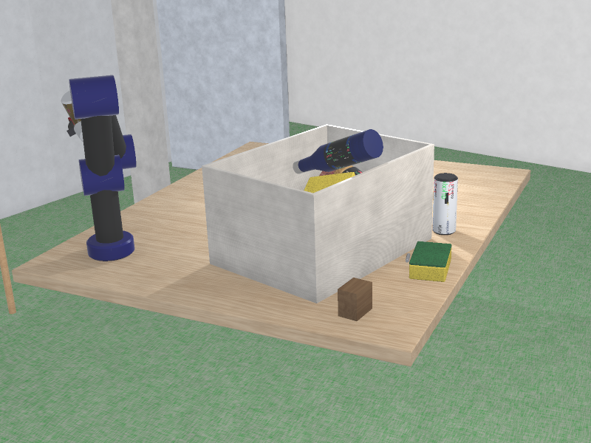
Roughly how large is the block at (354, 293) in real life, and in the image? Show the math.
Physical size ≈ 8.1 cm
Endpoints: (354, 277), (354, 320)
Apparent size = 320 - 277 = 43 px
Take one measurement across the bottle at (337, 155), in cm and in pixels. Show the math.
Physical size ≈ 5.9 cm
Endpoints: (333, 141), (342, 168)
Apparent size = √((342 - 333)² + (168 - 141)²) = 28 px
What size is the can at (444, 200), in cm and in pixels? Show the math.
Physical size ≈ 14.1 cm
Endpoints: (443, 235), (446, 173)
Apparent size = √((446 - 443)² + (235 - 173)²) = 62 px
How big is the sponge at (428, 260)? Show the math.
Physical size ≈ 7.7 cm
Endpoints: (410, 259), (449, 263)
Apparent size = √((449 - 410)² + (263 - 259)²) = 39 px
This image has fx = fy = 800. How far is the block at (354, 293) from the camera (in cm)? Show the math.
Distance from the camera = focal length · physical size / apparent size = 800 · 8.1 / 43 = 150.7 cm
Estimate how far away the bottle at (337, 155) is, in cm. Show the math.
Distance from the camera = focal length · physical size / apparent size = 800 · 5.9 / 28 = 168.6 cm
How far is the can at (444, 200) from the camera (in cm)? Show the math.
Distance from the camera = focal length · physical size / apparent size = 800 · 14.1 / 62 = 181.9 cm
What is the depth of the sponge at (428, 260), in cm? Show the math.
Distance from the camera = focal length · physical size / apparent size = 800 · 7.7 / 39 = 157.9 cm
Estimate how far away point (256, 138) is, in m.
4.580
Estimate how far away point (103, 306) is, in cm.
320.0
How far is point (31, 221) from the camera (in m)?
4.120
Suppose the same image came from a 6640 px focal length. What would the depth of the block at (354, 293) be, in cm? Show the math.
Distance from the camera = focal length · physical size / apparent size = 6640 · 8.1 / 43 = 1250.8 cm
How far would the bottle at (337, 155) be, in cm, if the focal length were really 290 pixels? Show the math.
Distance from the camera = focal length · physical size / apparent size = 290 · 5.9 / 28 = 61.1 cm
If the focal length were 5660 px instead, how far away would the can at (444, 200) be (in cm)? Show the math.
Distance from the camera = focal length · physical size / apparent size = 5660 · 14.1 / 62 = 1287.2 cm
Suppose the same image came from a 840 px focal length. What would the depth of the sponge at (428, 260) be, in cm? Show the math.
Distance from the camera = focal length · physical size / apparent size = 840 · 7.7 / 39 = 165.8 cm
